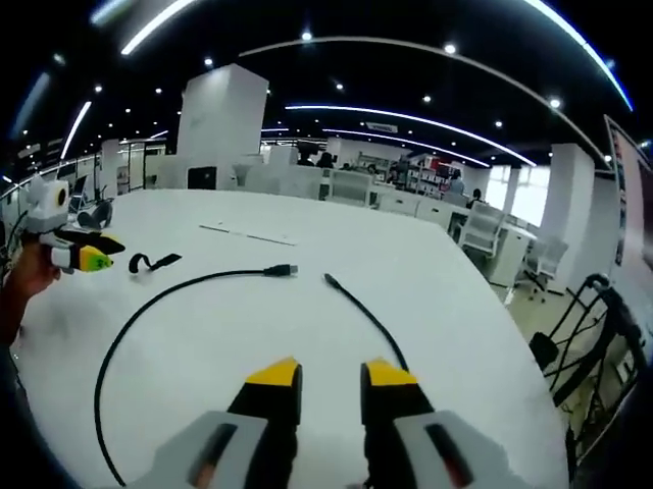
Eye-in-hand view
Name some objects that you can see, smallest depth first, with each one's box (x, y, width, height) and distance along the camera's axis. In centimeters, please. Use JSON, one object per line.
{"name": "white office chair", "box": [458, 202, 47, 56], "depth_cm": 188.6}
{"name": "white office chair", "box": [329, 170, 43, 37], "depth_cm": 219.6}

